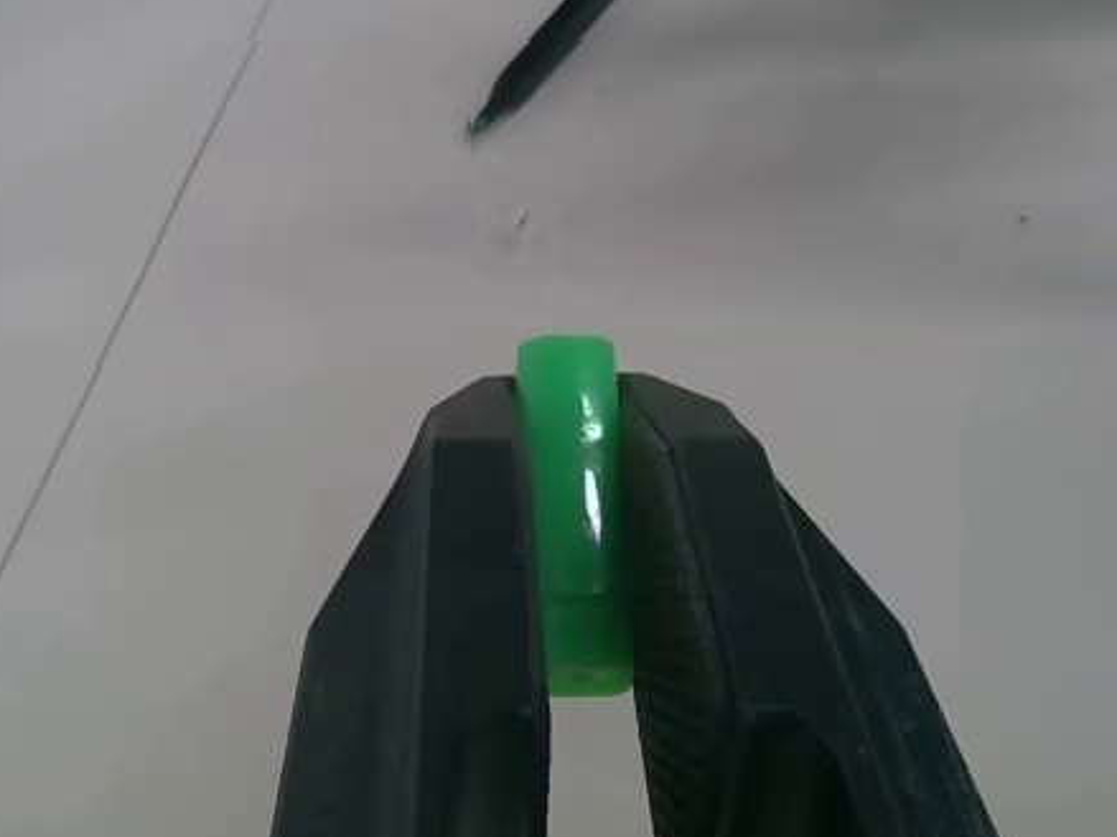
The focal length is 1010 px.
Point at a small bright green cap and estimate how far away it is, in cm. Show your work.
Pixel: (573, 482)
Endpoints: (564, 338), (584, 696)
Size in pixels = √((584 - 564)² + (696 - 338)²) = 359 px
True size ≈ 3.2 cm
Distance from the camera = focal length × true size / size in pixels = 1010 × 3.2 / 359 = 9.0 cm
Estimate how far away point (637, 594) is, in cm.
8.1
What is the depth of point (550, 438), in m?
0.090
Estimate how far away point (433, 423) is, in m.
0.084
